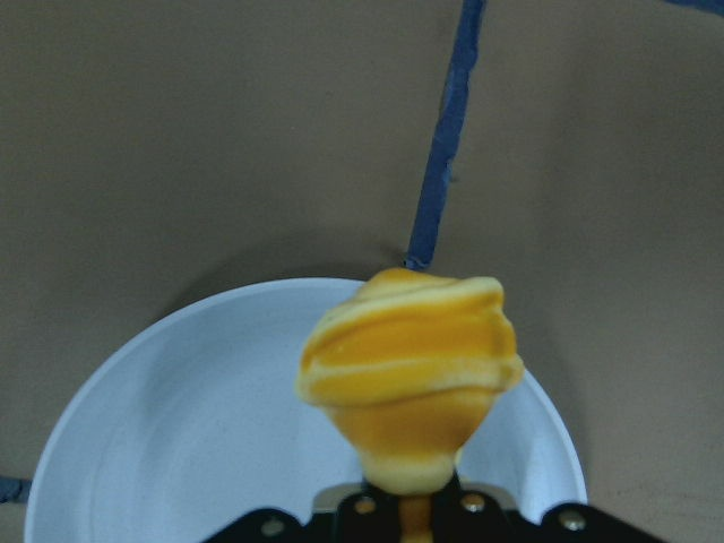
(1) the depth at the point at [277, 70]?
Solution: 7.7 in
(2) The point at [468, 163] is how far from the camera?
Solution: 8.0 in
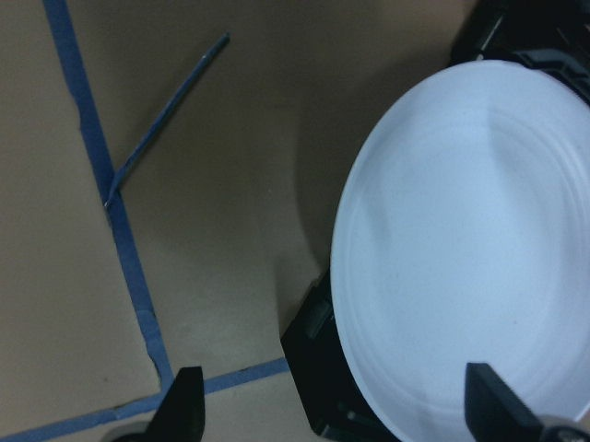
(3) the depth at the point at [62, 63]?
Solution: 7.9 in
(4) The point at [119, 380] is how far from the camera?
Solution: 9.7 in
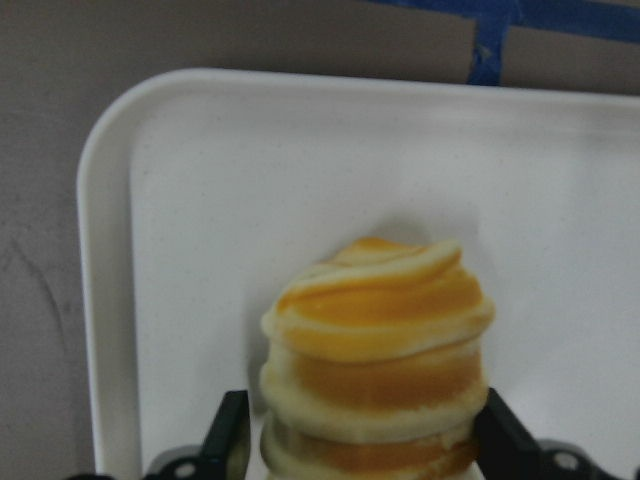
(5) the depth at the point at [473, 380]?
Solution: 4.8 in
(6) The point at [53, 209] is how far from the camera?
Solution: 5.5 in
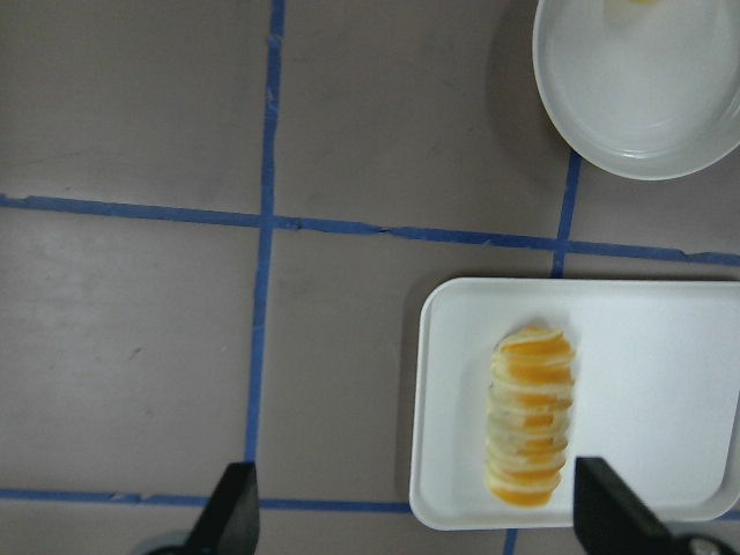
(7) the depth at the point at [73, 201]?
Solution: 15.7 in
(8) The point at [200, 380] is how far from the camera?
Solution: 17.1 in
